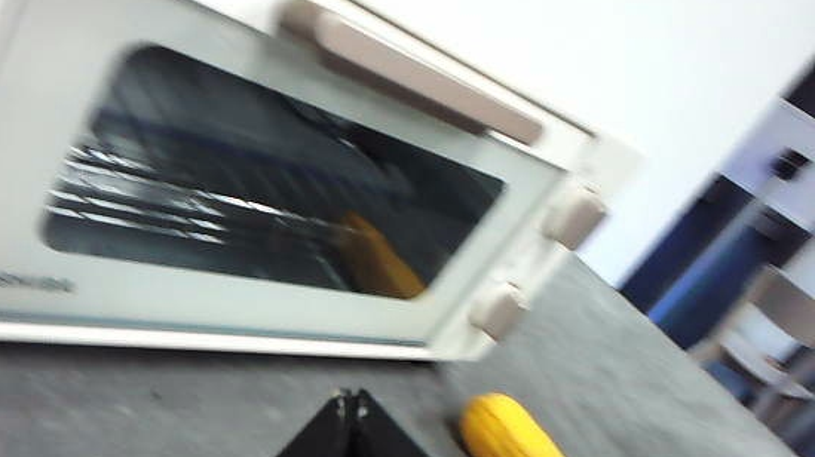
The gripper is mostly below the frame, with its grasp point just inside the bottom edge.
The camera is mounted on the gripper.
Q1. What move in the gripper's own frame would carry the fingertips to the beige handle @ (351, 49)? Use a full sentence.
A1. Using the gripper's own axes, the move from the fingertips to the beige handle @ (351, 49) is 0.0 inches to the left, 2.5 inches up and 4.8 inches forward.

